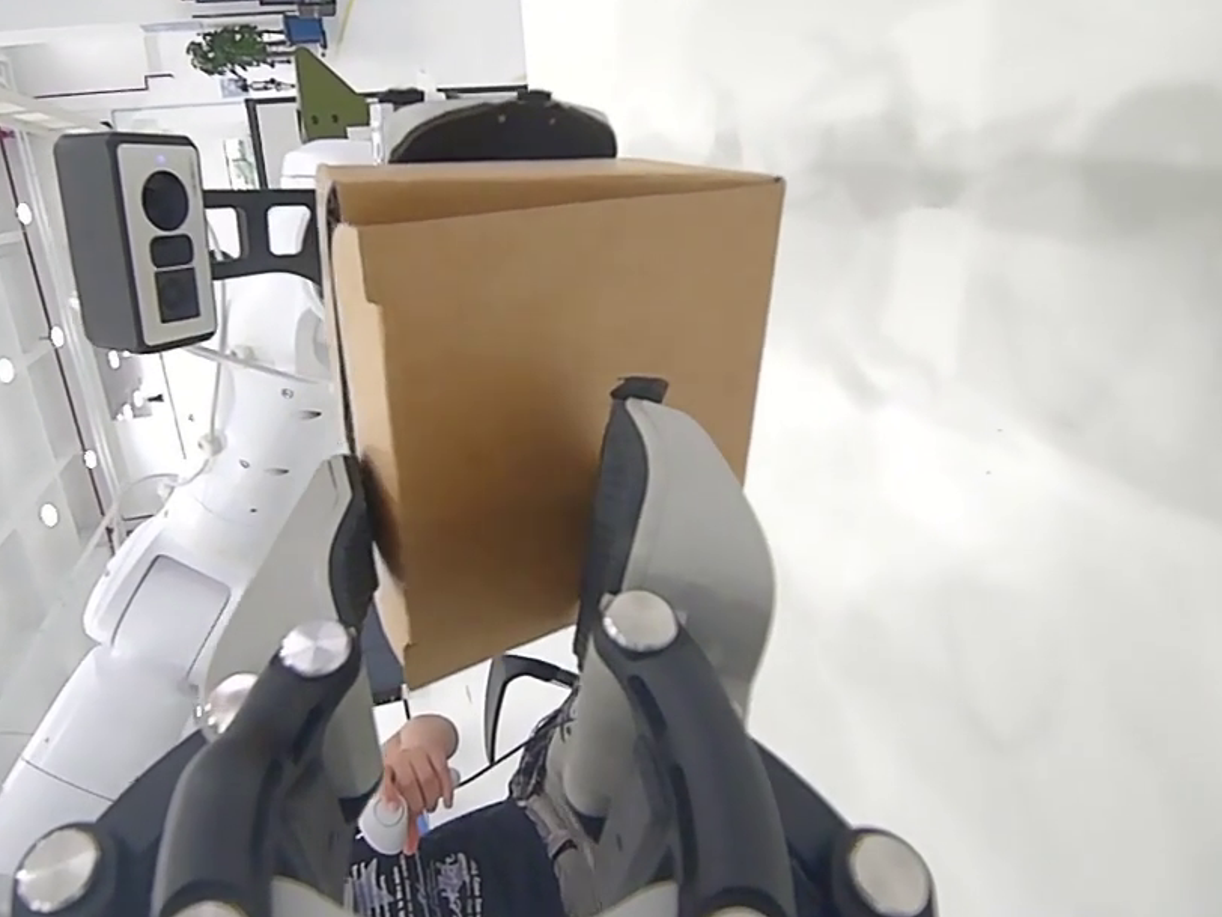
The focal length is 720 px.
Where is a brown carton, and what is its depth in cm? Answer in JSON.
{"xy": [492, 301], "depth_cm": 11.0}
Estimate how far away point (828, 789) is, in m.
0.362
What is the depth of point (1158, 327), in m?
0.176
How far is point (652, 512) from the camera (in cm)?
9.6
